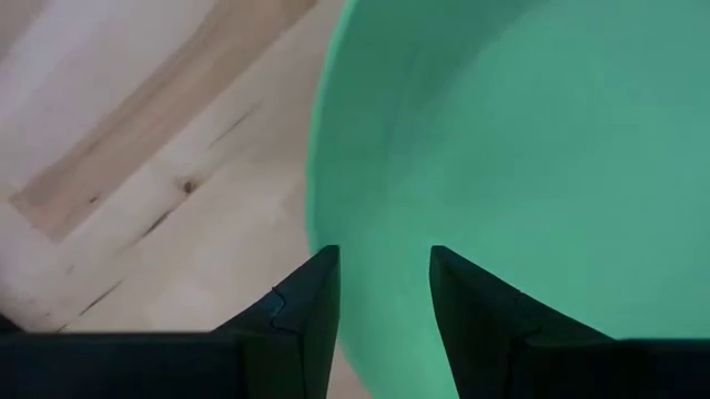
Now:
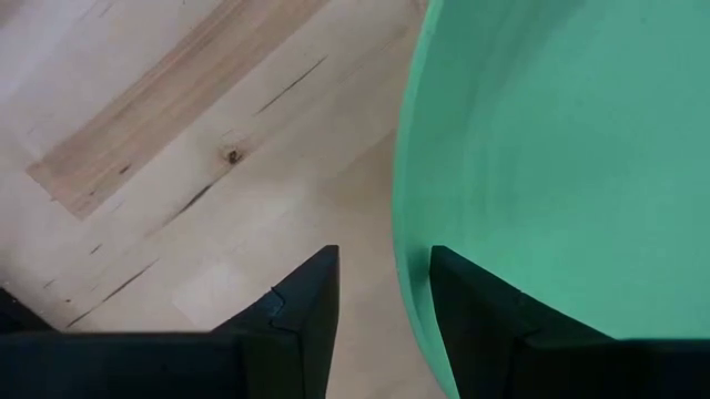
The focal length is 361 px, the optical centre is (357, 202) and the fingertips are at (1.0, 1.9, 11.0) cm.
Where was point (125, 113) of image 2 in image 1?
[93, 150]
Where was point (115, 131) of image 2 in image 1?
[85, 165]
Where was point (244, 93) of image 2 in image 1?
[196, 131]
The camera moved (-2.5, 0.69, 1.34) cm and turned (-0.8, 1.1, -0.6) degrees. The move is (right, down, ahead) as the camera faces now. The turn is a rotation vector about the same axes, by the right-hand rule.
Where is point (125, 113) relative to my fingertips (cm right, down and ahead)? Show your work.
Same point in image 1: (93, 150)
Lens distortion: small
Without the rotation = (93, 150) rotated by (0.8, -1.1, 0.6) degrees = (82, 141)
Parallax in x = 82 − 125 = -43 px
Pixels from centre = 82 − 357 = -275 px
Depth = (focal length × move right − pixels from centre × move ahead) / parallax = (361 × (-2.5) − (-275) × 1.34) / (-43) = (-902.5 − (-368.5)) / (-43) = -534 / (-43) = 12.4 cm
Right of the camera = (x − centre x) × depth / focal length = (125 − 357) × 12.4 / 361 = -8.0 cm
Down from the camera = (y − centre y) × depth / focal length = (113 − 202) × 12.4 / 361 = -3.1 cm
From the fingertips = (right, down, depth) − fingertips = (-8.0, -3.1, 12.4) − (1.0, 1.9, 11.0) = (-9.0, -5.0, 1.4) cm
Is that point where the fingertips would close? no
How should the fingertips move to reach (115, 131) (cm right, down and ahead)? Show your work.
Same point in image 1: (85, 165)
Lens distortion: small
Without the rotation = (85, 165) rotated by (0.8, -1.1, 0.6) degrees = (74, 156)
Parallax in x = 74 − 115 = -41 px
Pixels from centre = 74 − 357 = -283 px
Depth = (focal length × move right − pixels from centre × move ahead) / parallax = (361 × (-2.5) − (-283) × 1.34) / (-41) = (-902.5 − (-379.22)) / (-41) = -523.28 / (-41) = 12.8 cm
Right of the camera = (x − centre x) × depth / focal length = (115 − 357) × 12.8 / 361 = -8.6 cm
Down from the camera = (y − centre y) × depth / focal length = (131 − 202) × 12.8 / 361 = -2.5 cm
From the fingertips = (right, down, depth) − fingertips = (-8.6, -2.5, 12.8) − (1.0, 1.9, 11.0) = (-9.6, -4.4, 1.8) cm
Is that point where the fingertips would close? no
